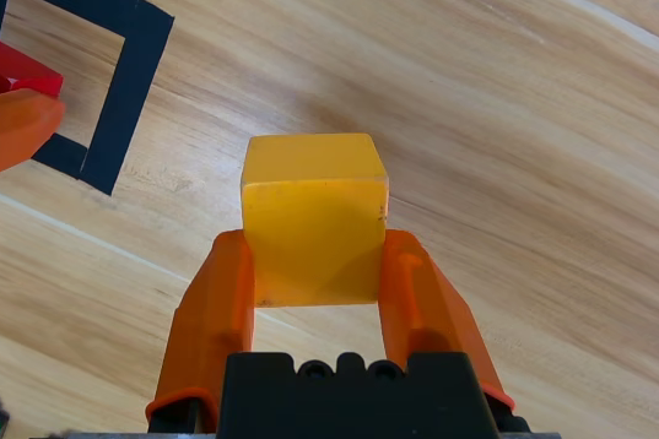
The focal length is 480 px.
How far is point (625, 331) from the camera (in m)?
0.272
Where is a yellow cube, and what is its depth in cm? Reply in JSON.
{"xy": [313, 189], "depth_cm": 12.6}
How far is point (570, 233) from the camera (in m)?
0.257
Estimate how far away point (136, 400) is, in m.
0.311
